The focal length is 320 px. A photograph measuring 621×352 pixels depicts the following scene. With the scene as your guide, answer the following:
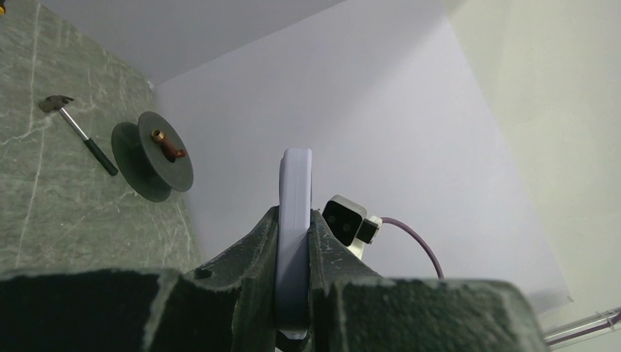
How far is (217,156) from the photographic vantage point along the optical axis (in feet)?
3.04

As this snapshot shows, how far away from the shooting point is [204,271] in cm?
7.7

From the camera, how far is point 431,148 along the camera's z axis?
88.0cm

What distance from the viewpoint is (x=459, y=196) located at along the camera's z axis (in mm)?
863

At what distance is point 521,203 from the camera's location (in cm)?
85.4

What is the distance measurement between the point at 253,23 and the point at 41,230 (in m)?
0.70

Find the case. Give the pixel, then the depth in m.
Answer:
(294, 190), 0.124 m

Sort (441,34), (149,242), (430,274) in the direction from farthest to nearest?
(441,34) → (430,274) → (149,242)

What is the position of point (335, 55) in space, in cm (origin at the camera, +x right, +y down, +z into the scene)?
(7.3, -34.8, 92.8)

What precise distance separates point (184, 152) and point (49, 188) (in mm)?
351

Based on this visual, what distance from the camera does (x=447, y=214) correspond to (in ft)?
2.82

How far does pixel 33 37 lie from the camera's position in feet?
1.84

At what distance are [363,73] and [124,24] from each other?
61.1cm

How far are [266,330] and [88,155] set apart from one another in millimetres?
634

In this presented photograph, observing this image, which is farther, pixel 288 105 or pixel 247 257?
pixel 288 105

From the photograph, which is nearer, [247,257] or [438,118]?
[247,257]

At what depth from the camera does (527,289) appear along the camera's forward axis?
32.81 inches

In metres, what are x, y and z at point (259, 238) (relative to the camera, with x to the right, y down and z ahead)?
(-0.016, 0.020, 0.103)
